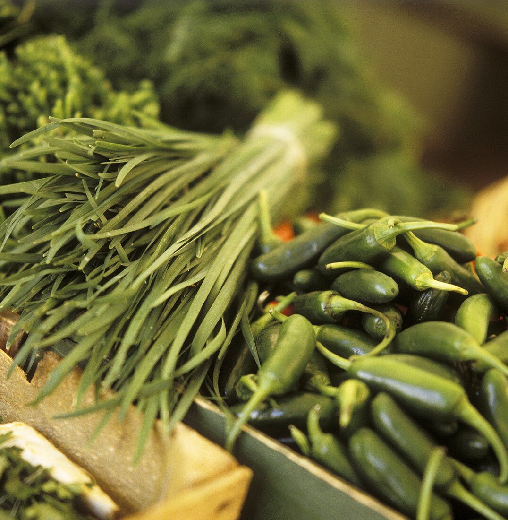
depth from camera for the green chili pepper @ (370,241)
Reply in plain English.
Answer:
The depth is 414 mm.
What's the distance between the green chili pepper @ (370,241) and the pepper stem @ (246,415)? Reply in plain English.
Answer:
Around 132 mm, point to point.
Can you tell how far the pepper stem @ (246,415) is from the camera? Reply in plain English.
Answer:
357 mm or so.
Give me the range from the camera to the spot at pixel (237,245). Reply in plain English.
Answer:
485 mm from the camera.
